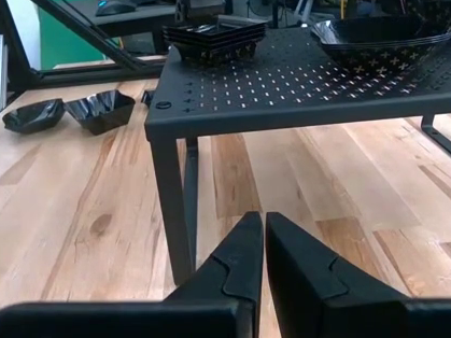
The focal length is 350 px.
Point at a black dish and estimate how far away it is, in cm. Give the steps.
Pixel: (101, 111)
Endpoints: (76, 120), (135, 102)
Size in pixels = sqrt((135 - 76)^2 + (120 - 102)^2) = 62 px
Real size ≈ 8.7 cm
Distance from the camera = focal length * real size / size in pixels = 350 * 8.7 / 62 = 49.1 cm
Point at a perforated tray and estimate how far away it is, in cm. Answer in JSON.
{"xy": [285, 89], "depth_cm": 22.0}
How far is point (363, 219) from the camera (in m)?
0.318
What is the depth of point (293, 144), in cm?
44.3
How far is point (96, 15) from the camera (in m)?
1.125
